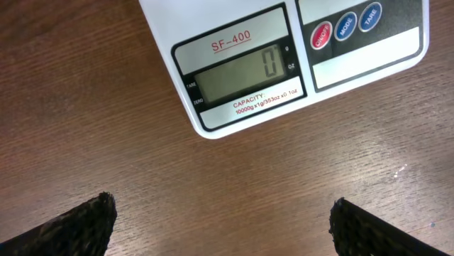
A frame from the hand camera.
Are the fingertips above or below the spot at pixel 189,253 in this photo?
above
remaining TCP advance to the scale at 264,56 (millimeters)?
around 68mm
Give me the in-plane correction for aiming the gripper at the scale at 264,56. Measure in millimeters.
22mm right and 51mm up
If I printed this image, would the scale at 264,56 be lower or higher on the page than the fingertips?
higher
